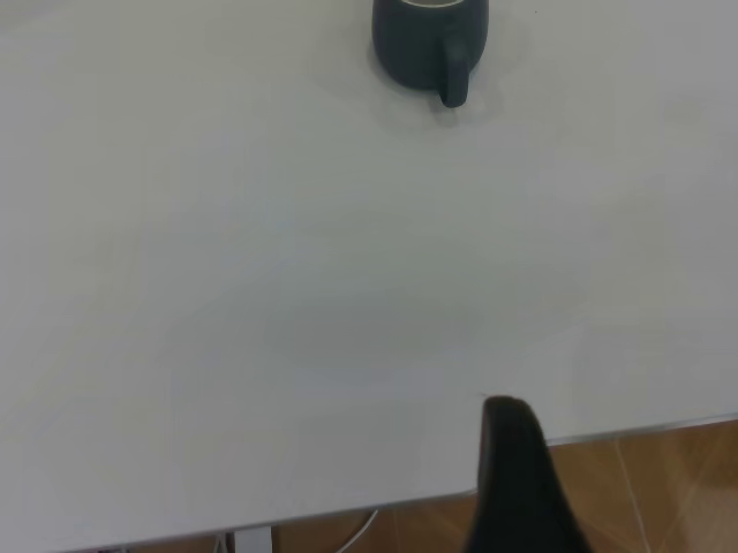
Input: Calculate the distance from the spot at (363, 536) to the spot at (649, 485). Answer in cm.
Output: 52.5 cm
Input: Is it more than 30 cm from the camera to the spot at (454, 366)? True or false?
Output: true
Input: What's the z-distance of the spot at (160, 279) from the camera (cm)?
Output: 48.8 cm
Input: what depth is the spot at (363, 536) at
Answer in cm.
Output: 121.1 cm
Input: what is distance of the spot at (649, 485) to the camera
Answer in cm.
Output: 128.9 cm
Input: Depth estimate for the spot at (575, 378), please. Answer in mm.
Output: 447 mm
